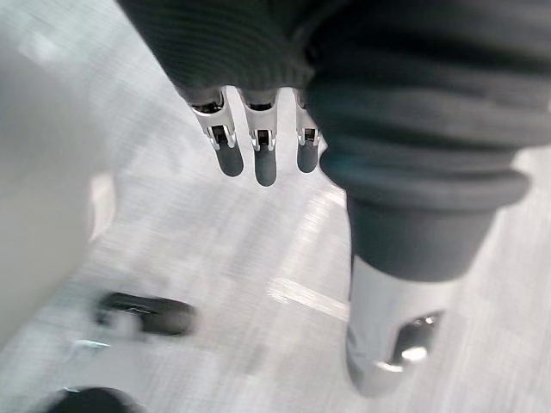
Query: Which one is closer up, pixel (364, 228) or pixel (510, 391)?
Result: Closer: pixel (364, 228)
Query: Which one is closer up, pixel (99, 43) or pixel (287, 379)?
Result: Closer: pixel (99, 43)
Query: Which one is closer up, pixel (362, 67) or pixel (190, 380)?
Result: Closer: pixel (362, 67)
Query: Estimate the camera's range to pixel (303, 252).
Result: Maybe 63.2 cm.
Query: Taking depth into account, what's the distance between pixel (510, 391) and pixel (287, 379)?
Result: It's about 113.5 cm.
